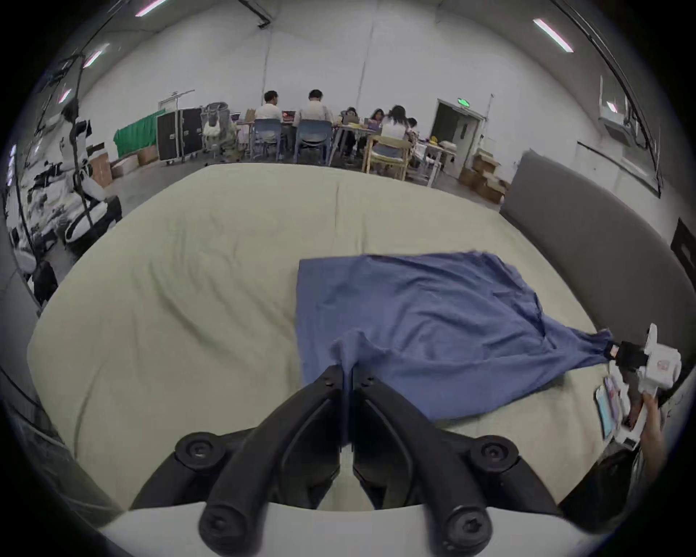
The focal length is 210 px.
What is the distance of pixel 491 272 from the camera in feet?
1.537

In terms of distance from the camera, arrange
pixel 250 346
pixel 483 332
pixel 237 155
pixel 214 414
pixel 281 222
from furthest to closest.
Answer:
pixel 237 155 > pixel 281 222 > pixel 483 332 > pixel 250 346 > pixel 214 414

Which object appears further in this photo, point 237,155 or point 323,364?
point 237,155

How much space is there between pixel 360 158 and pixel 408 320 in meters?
4.536

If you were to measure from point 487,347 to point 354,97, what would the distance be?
238.87 inches

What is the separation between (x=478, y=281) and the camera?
0.435 meters

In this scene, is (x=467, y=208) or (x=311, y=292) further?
(x=467, y=208)

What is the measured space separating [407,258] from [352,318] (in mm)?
210

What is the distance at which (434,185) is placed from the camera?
150.67 inches

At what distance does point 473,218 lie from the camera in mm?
868

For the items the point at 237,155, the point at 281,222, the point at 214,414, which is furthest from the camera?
the point at 237,155

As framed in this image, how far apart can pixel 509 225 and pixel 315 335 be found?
130.4 cm

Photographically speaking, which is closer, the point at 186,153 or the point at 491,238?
the point at 491,238

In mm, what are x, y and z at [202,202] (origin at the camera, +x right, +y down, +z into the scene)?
(-530, -282, 594)

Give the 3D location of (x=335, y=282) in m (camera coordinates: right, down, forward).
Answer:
(-0.023, 0.005, 0.364)

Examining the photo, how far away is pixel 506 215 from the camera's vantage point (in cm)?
107.1

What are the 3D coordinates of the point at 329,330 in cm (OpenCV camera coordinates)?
(-2.7, 7.4, 29.1)

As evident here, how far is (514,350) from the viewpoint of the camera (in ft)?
0.943

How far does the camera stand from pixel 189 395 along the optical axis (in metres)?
0.191

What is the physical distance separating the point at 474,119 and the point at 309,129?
5491 mm

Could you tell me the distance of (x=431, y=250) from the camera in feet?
1.779

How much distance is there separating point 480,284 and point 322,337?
0.386 metres

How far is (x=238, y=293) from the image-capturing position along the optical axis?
0.333m
